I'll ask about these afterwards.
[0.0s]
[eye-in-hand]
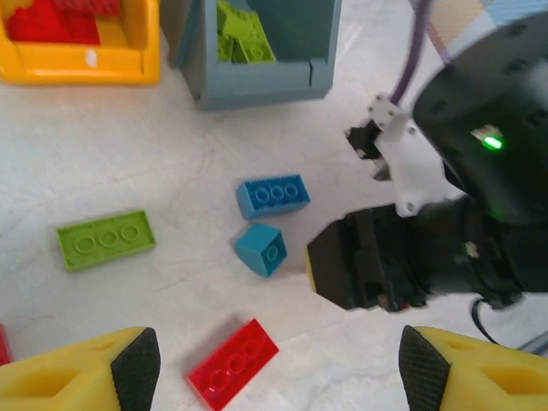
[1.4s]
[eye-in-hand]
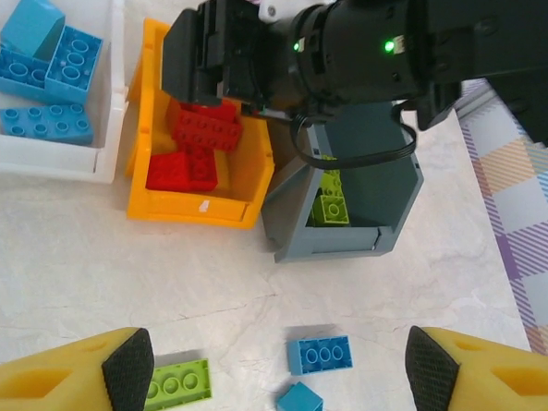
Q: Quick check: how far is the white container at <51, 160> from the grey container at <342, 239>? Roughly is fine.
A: 27 centimeters
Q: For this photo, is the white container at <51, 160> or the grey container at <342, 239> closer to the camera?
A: the white container
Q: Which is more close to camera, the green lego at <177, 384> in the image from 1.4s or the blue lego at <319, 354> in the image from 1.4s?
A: the green lego
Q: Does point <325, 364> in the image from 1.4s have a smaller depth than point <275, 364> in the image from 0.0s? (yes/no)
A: no
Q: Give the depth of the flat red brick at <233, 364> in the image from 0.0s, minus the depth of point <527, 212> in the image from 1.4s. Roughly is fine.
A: -43 centimeters
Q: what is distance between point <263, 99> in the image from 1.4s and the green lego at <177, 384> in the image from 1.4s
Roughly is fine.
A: 23 centimeters
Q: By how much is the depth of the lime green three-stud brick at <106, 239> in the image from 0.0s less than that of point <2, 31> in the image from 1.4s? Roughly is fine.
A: 5 centimeters
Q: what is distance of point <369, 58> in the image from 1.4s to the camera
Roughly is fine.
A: 17 centimeters
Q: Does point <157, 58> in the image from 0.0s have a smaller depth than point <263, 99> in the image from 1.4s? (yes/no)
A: no
